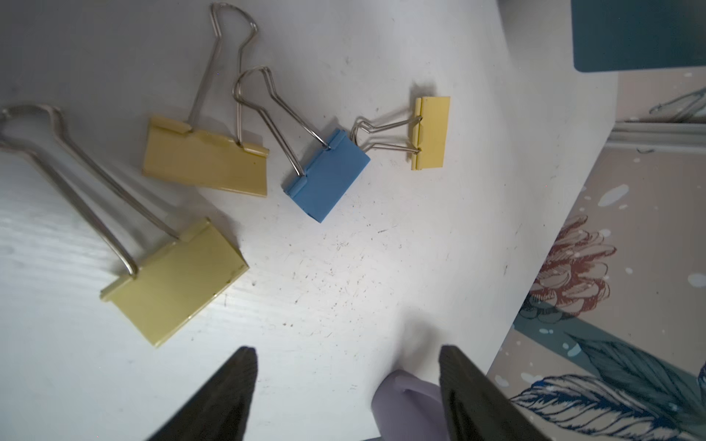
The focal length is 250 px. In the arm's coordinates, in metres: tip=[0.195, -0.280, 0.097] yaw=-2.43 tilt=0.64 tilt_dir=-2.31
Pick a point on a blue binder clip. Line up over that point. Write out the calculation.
Blue binder clip: at (322, 182)
Spot straight below the gripper: (269, 255)
Offset right in the image ≈ 0.034 m
Offset up in the image ≈ 0.042 m
Image right, in the arm's axes = (cos(yaw), sin(yaw)) = (cos(-2.43), sin(-2.43)) = (-0.757, -0.653)
Image up, in the arm's axes = (-sin(yaw), cos(yaw)) = (0.653, -0.757)
Move = offset right × image right + offset up × image up = 0.034 × (-0.757, -0.653) + 0.042 × (0.653, -0.757) = (0.002, -0.054) m
Target = tip + move = (0.195, -0.280) + (0.002, -0.054) = (0.197, -0.334) m
Length of the move = √(0.002² + (-0.054)²) = 0.054 m
Lined up before the move (within 0.02 m)? 0.054 ≥ 0.02, so no
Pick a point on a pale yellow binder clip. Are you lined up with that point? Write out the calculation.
Pale yellow binder clip: at (165, 288)
Spot straight below the gripper: (269, 255)
Offset right in the image ≈ -0.053 m
Offset up in the image ≈ 0.012 m (measured in the arm's xy plane; from this camera angle, the point appears below the landing spot)
Image right, in the arm's axes = (cos(yaw), sin(yaw)) = (cos(-2.43), sin(-2.43)) = (-0.757, -0.653)
Image up, in the arm's axes = (-sin(yaw), cos(yaw)) = (0.653, -0.757)
Move = offset right × image right + offset up × image up = -0.053 × (-0.757, -0.653) + 0.012 × (0.653, -0.757) = (0.048, 0.026) m
Target = tip + move = (0.195, -0.280) + (0.048, 0.026) = (0.243, -0.254) m
Length of the move = √(0.048² + 0.026²) = 0.055 m
Lined up (within 0.02 m)? 0.055 ≥ 0.02, so no
